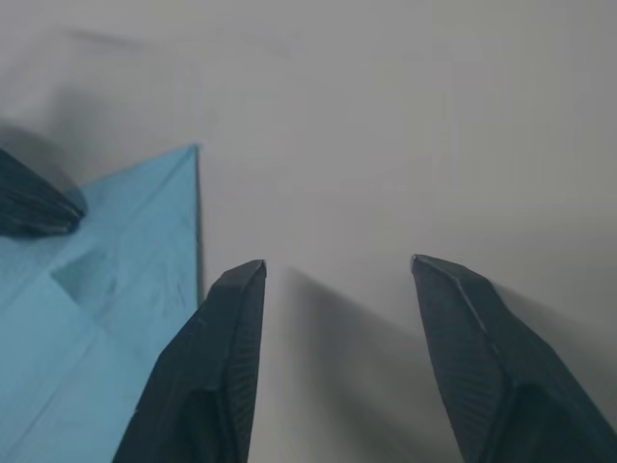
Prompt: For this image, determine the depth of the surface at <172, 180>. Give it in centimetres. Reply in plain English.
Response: That's 15.5 centimeters.

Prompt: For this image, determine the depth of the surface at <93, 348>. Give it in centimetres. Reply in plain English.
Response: That's 13.7 centimeters.

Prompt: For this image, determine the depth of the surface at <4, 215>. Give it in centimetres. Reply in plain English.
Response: That's 14.3 centimeters.

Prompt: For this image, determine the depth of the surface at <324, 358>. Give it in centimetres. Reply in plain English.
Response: That's 10.6 centimeters.

